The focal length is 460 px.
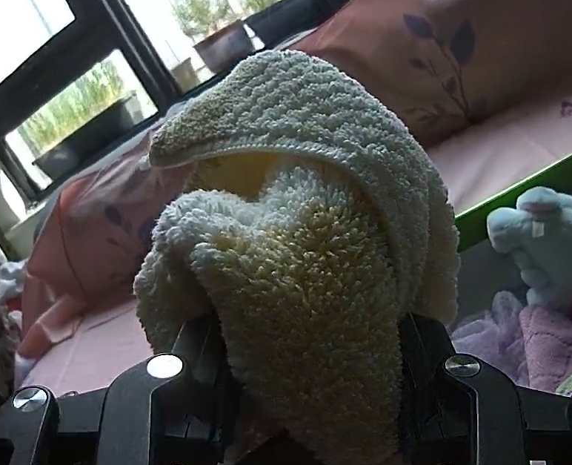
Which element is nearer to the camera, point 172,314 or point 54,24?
point 172,314

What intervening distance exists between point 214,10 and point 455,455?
144.8cm

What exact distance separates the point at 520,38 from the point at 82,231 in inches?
32.04

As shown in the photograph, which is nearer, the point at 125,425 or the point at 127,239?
the point at 125,425

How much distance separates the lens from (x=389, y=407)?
0.286ft

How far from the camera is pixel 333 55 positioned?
669 millimetres

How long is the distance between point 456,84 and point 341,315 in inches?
23.50

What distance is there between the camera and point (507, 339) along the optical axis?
0.279 meters

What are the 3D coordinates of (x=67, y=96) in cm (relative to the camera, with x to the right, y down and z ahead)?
(-76.1, -44.4, 140.2)

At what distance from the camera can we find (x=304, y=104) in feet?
0.367

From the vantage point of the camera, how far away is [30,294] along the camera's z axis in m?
0.806

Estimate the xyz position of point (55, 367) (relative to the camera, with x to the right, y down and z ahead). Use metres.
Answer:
(-0.390, 0.242, 0.690)

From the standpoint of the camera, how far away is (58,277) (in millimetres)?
824

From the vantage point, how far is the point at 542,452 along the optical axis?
7.1 centimetres

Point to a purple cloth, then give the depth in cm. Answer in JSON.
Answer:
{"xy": [571, 336], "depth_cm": 22.8}

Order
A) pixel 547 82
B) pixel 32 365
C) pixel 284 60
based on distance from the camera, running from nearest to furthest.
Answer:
pixel 284 60 < pixel 547 82 < pixel 32 365

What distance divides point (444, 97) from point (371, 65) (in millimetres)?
118

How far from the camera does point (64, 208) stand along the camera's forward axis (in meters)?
0.821

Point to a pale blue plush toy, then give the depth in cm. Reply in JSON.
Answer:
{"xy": [549, 239], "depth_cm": 27.0}
